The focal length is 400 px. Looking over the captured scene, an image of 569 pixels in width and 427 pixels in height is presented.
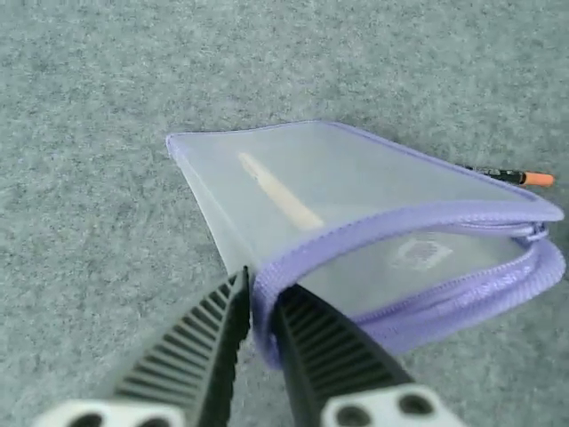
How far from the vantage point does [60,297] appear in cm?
27.1

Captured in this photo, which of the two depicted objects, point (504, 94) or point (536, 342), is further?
point (504, 94)

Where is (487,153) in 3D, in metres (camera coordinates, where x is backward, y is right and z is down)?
(-0.340, 0.172, -0.052)

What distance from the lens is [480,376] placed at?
11.79 inches

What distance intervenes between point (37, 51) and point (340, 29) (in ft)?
0.789

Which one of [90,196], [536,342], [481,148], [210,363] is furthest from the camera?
[481,148]

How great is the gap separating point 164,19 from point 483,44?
0.909 feet

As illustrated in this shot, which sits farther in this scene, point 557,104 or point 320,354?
point 557,104

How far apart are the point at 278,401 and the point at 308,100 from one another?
0.747 feet

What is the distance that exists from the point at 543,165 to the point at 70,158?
0.380m

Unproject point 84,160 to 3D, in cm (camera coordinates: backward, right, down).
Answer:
(-29.2, -14.4, -3.9)

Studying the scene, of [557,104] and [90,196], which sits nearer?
[90,196]

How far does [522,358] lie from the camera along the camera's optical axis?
30.7 centimetres

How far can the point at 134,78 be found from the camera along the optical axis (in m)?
0.310

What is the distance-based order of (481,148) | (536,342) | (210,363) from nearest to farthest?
(210,363), (536,342), (481,148)

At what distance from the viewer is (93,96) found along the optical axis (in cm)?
30.3

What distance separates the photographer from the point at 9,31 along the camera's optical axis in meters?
0.305

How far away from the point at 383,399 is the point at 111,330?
24.3 cm

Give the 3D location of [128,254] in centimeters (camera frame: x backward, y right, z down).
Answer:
(-28.2, -10.9, 2.8)

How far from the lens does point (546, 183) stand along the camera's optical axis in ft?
1.097

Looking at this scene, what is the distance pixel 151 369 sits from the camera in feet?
0.282

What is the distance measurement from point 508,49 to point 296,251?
360 millimetres

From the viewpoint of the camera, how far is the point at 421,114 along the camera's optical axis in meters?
0.338
